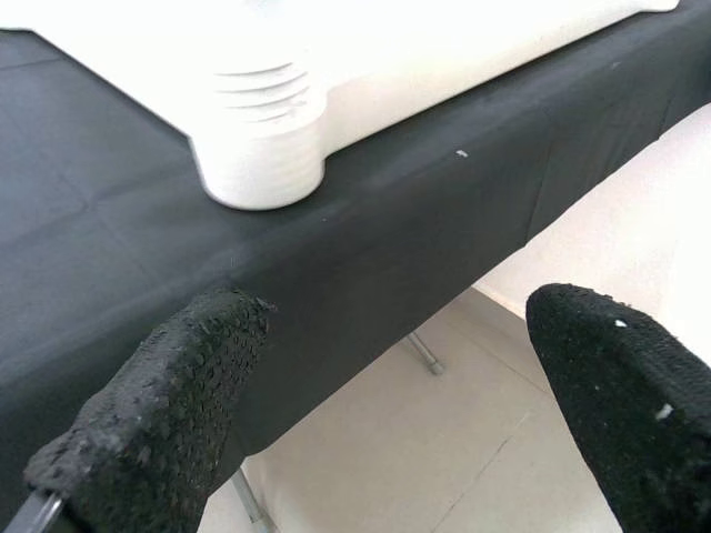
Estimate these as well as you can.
Q1. Given pixel (663,114) and pixel (630,418), return the one farther from the camera.
A1. Pixel (663,114).

Q2. From the camera's point of view, is pixel (197,471) or pixel (447,168) farther away?
A2. Pixel (447,168).

Q3. Pick the farther one: pixel (453,380) or pixel (221,160).
A3. Pixel (453,380).

Q4. Need depth of pixel (681,438) from the camera. (in cm)
A4. About 5.8 centimeters.

